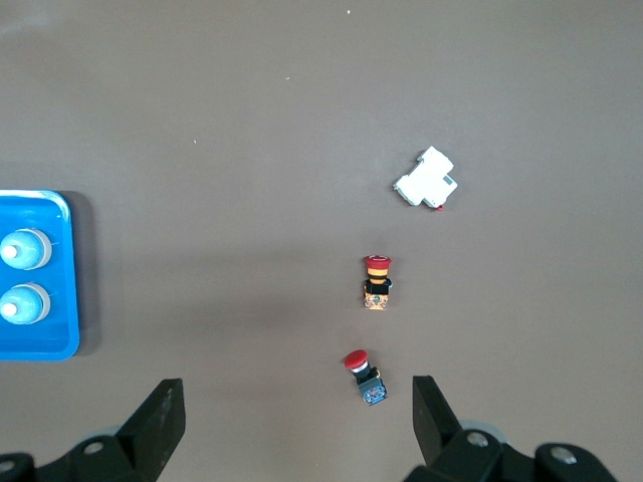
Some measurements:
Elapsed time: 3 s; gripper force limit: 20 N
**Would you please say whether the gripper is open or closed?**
The gripper is open, with its two dark fingers spread wide apart.

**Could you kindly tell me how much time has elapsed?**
The elapsed time is 3 seconds.

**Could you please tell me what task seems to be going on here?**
The robot seems to be sorting or picking up small objects, possibly to place them in a container.

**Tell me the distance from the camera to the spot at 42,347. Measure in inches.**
~23.8 inches

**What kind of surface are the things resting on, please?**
A plain, smooth grey-brown surface

